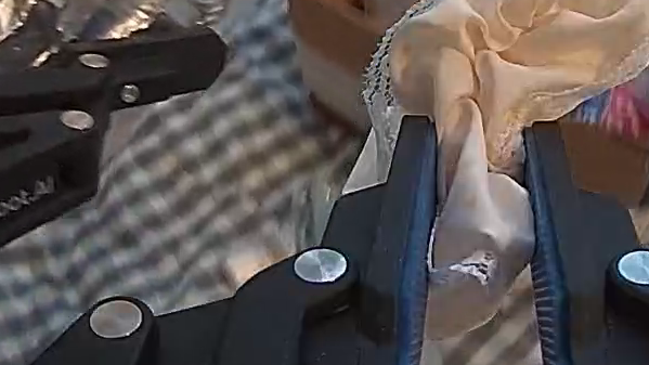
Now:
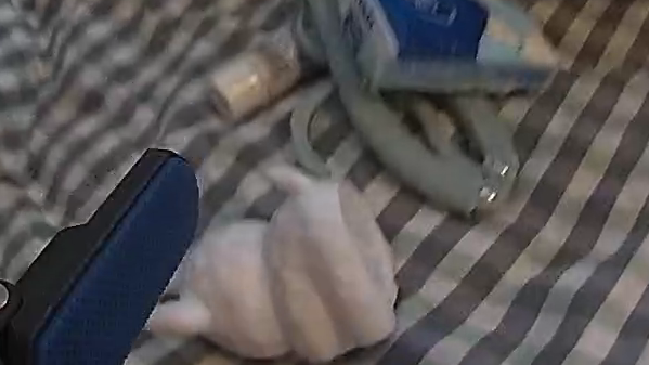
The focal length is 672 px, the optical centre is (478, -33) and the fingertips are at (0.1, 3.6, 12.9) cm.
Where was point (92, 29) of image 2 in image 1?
[135, 175]
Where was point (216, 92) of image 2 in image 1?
[228, 267]
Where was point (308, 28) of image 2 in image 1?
[309, 238]
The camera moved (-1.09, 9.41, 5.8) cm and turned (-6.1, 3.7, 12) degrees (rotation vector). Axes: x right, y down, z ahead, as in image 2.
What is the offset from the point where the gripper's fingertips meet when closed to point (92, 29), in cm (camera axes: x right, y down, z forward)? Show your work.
Same point in image 1: (135, 175)
Lens distortion: too large to triangulate
Depth ≈ 27.8 cm
Right of the camera ≈ -18.2 cm
Down from the camera ≈ 2.9 cm
Offset = (right, down, depth) − fingertips = (-18.2, 2.9, 27.8) − (0.1, 3.6, 12.9) = (-18.3, -0.7, 14.9) cm
Would closing now pinch that exact spot? no
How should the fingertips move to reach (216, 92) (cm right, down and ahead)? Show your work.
Same point in image 1: (228, 267)
Lens distortion: too large to triangulate
Depth ≈ 24.0 cm
Right of the camera ≈ -10.0 cm
Down from the camera ≈ 4.8 cm
Offset = (right, down, depth) − fingertips = (-10.0, 4.8, 24.0) − (0.1, 3.6, 12.9) = (-10.1, 1.2, 11.1) cm
Would closing now pinch that exact spot? no
